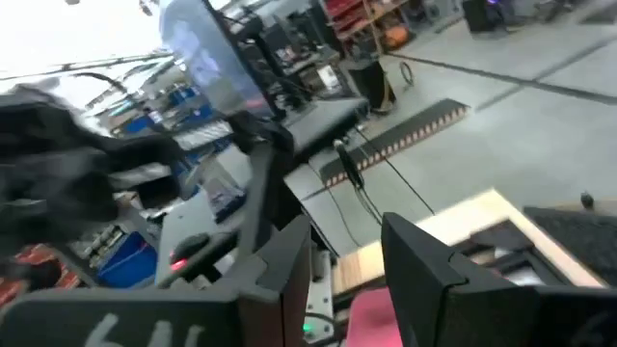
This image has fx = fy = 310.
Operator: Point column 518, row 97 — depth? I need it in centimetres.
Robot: 237.8 centimetres.
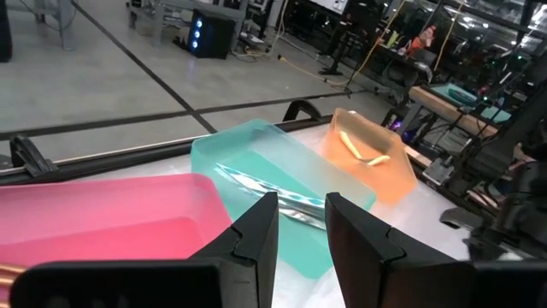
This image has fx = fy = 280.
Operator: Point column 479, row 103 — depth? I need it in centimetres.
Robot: 181.2 centimetres.
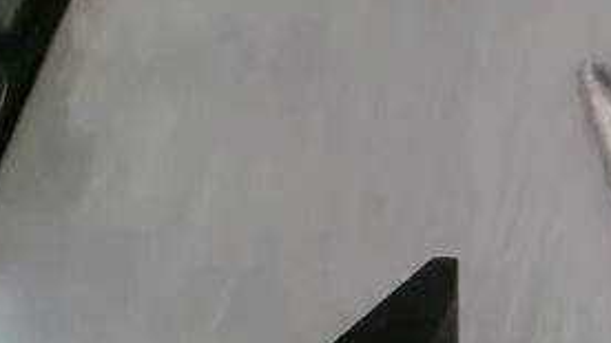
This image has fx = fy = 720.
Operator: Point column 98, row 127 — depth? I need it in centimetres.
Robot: 29.1 centimetres.
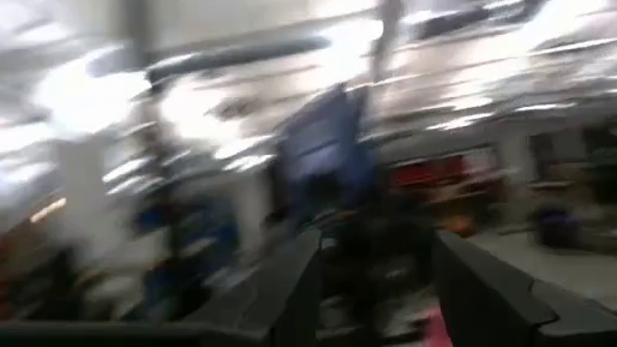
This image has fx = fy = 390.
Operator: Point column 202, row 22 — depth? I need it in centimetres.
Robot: 350.9 centimetres.
